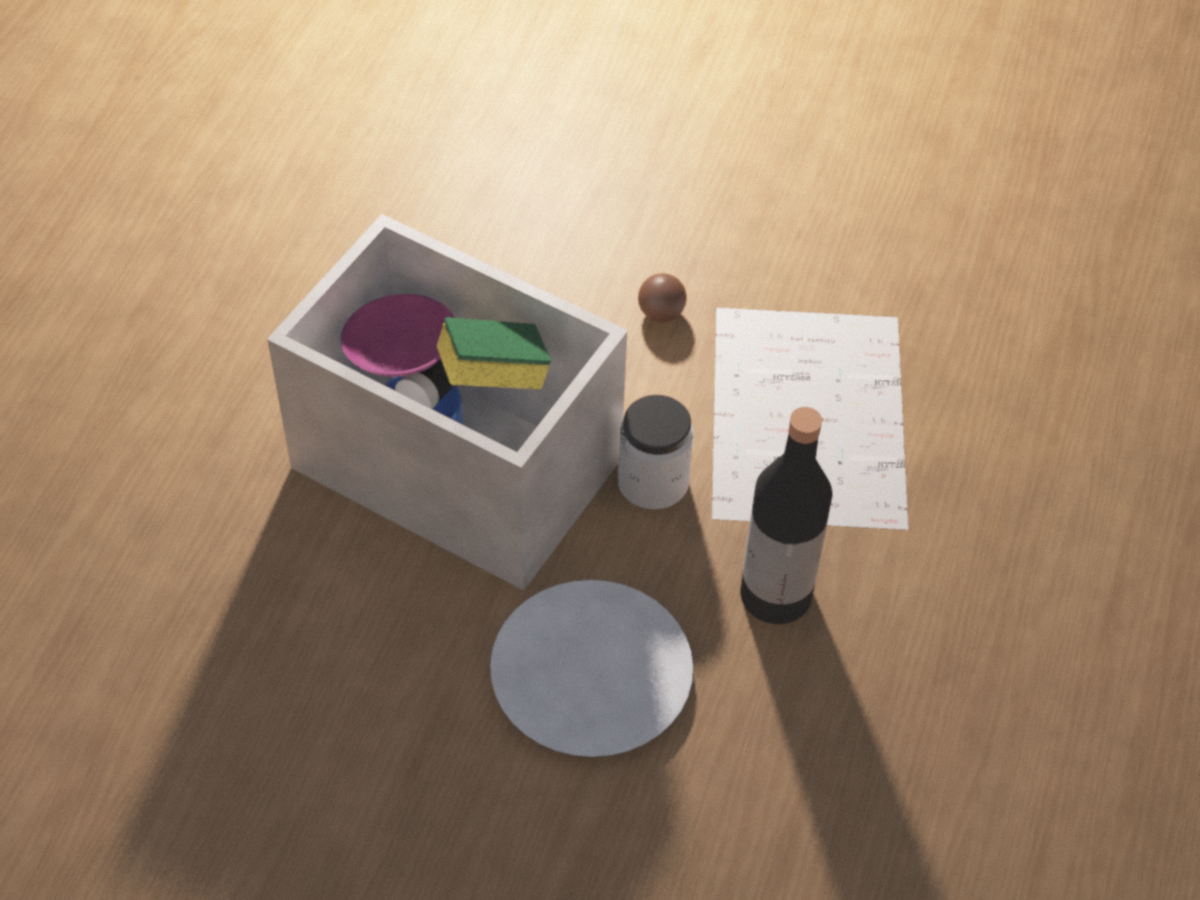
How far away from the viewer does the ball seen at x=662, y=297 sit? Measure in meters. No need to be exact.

2.2

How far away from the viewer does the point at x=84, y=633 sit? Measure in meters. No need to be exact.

2.0

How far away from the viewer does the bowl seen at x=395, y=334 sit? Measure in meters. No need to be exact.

2.1

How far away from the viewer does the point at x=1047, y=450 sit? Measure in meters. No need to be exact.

2.2

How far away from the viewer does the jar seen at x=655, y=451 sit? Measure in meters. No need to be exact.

2.0

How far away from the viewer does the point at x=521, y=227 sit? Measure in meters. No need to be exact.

2.3

